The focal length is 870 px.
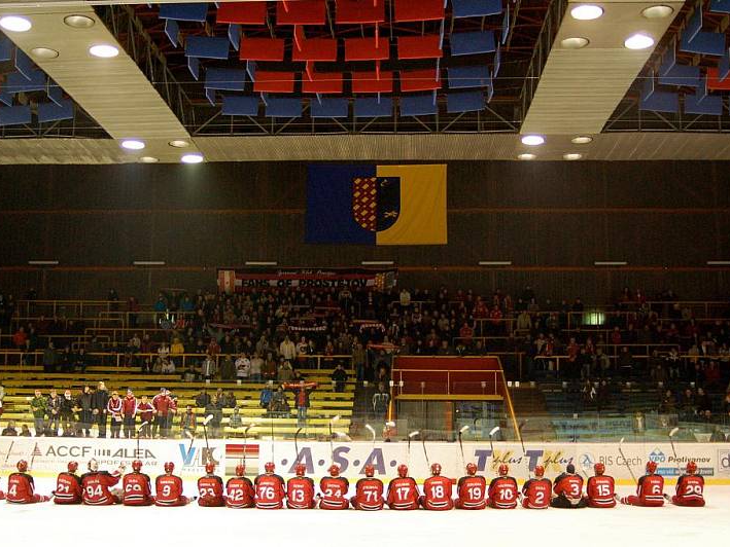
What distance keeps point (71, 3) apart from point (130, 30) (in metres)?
5.78

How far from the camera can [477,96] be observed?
72.0 ft

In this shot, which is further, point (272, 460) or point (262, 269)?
point (262, 269)

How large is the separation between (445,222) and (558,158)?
7173 mm

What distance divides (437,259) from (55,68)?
61.1 feet

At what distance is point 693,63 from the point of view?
895 inches

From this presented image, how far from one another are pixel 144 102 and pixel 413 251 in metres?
15.3

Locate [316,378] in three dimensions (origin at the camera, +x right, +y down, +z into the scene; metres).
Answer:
(-1.59, 3.47, 28.58)

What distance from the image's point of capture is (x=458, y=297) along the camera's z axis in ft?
109

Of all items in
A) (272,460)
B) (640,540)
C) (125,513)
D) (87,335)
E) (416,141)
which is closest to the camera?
(640,540)

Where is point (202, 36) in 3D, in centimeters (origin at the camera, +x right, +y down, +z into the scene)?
(-365, -533, 1944)

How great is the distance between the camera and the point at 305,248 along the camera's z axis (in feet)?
113

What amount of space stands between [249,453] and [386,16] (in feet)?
36.5

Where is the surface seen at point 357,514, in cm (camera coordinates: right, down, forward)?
(-14, 465, 1675)

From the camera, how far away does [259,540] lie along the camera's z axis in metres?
13.8

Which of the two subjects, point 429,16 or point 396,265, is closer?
point 429,16

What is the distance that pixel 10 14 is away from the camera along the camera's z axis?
15883 mm

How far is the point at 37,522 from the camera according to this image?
1522 centimetres

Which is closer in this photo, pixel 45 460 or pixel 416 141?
pixel 45 460

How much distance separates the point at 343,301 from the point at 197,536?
1899cm

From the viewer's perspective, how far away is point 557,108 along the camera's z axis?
2181 centimetres

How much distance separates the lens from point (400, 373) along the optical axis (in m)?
27.8

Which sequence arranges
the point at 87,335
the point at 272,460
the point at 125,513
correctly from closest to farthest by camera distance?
the point at 125,513 → the point at 272,460 → the point at 87,335
